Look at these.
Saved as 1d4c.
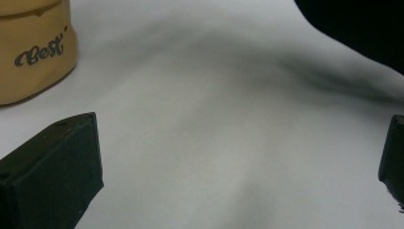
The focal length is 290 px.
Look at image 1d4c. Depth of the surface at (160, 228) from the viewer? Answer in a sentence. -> Looking through the camera, the surface at (160, 228) is about 5.9 inches away.
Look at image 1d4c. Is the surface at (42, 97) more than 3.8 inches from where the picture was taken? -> yes
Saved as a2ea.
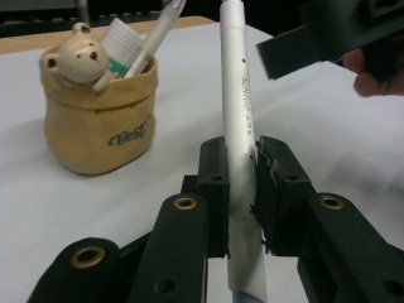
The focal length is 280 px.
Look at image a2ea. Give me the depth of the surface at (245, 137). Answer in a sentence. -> The surface at (245, 137) lies at roughly 3.7 inches from the camera.
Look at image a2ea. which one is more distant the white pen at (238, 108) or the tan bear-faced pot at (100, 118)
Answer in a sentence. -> When the white pen at (238, 108) and the tan bear-faced pot at (100, 118) are compared by camera distance, the farther is the tan bear-faced pot.
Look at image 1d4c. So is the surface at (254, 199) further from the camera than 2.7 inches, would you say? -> yes
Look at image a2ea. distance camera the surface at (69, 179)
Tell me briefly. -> The depth at the surface at (69, 179) is 8.2 inches.
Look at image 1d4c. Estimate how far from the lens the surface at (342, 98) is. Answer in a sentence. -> The distance from the camera to the surface at (342, 98) is 10.3 inches.
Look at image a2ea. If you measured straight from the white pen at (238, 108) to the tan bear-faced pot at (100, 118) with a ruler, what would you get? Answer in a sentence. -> Measured in 3D, the distance from the white pen at (238, 108) to the tan bear-faced pot at (100, 118) is 4.7 inches.
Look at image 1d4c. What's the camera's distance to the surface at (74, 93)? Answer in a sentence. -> From the lens, the surface at (74, 93) is about 7.9 inches away.
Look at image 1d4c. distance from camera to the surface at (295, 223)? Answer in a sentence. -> Looking through the camera, the surface at (295, 223) is about 6.5 inches away.
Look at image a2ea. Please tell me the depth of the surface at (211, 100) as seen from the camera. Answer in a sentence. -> Relative to the camera, the surface at (211, 100) sits at a depth of 12.9 inches.
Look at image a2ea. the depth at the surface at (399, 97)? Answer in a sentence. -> By my estimate, the surface at (399, 97) is 16.6 inches from the camera.
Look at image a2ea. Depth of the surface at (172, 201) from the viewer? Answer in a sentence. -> The estimated depth of the surface at (172, 201) from the camera is 2.8 inches.
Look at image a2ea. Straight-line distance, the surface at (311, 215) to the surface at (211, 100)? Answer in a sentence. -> Taking depth into account, the surface at (311, 215) and the surface at (211, 100) are 10.8 inches apart.
